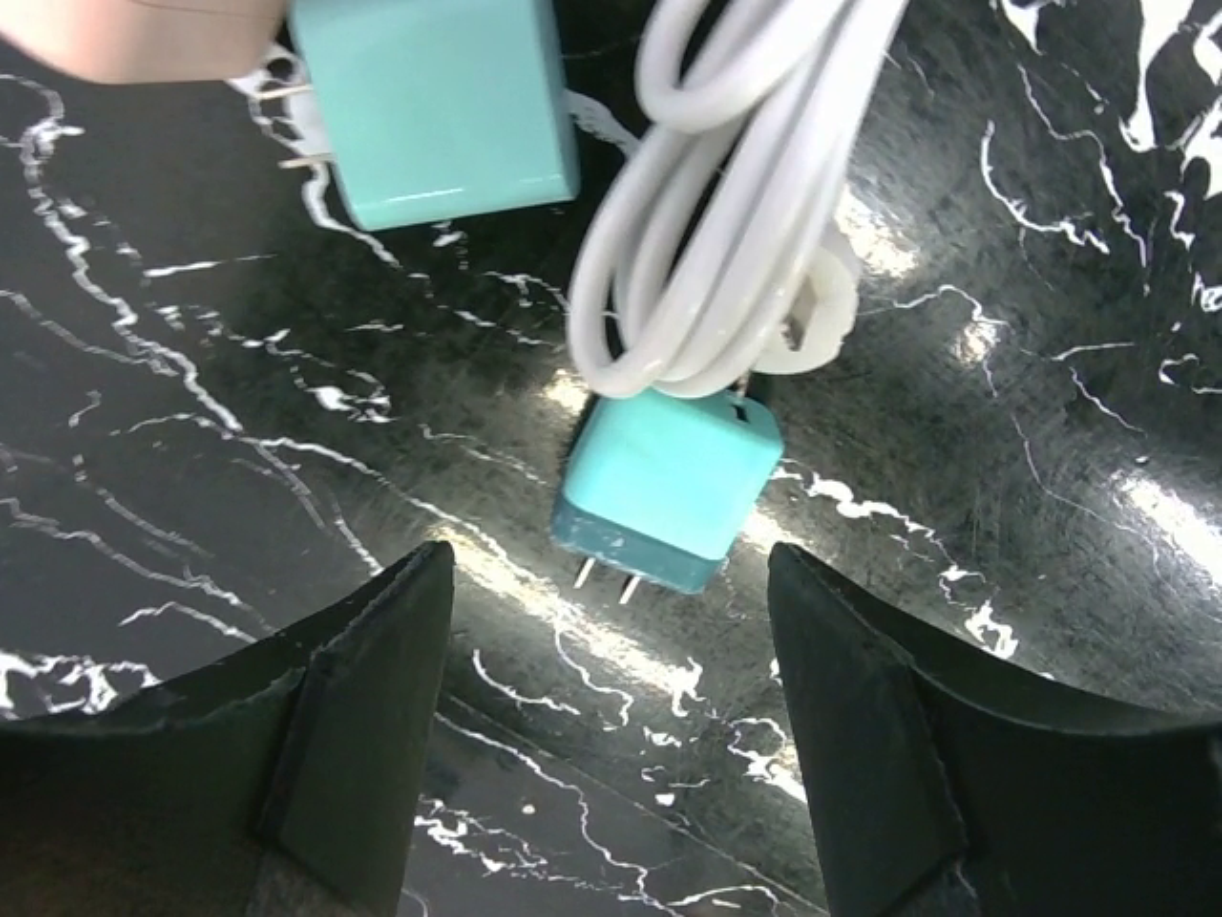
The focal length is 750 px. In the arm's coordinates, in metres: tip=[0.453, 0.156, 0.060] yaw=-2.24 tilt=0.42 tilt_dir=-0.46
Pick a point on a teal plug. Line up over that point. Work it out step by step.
Teal plug: pixel (669, 472)
Spot straight below the gripper: (619, 511)
Gap right in the picture ≈ 0.010 m
Gap up in the picture ≈ 0.009 m
Picture right, in the arm's axes = (cos(yaw), sin(yaw)) = (cos(-2.24), sin(-2.24)) = (-0.620, -0.784)
Picture up, in the arm's axes = (-sin(yaw), cos(yaw)) = (0.784, -0.620)
Move = gap right × picture right + gap up × picture up = 0.010 × (-0.620, -0.784) + 0.009 × (0.784, -0.620) = (0.001, -0.013) m
New position = tip + move = (0.453, 0.156) + (0.001, -0.013) = (0.454, 0.143) m
Length of the move = √(0.001² + (-0.013)²) = 0.013 m
Lined up to begin with (within 0.02 m)? 0.013 < 0.02, so yes
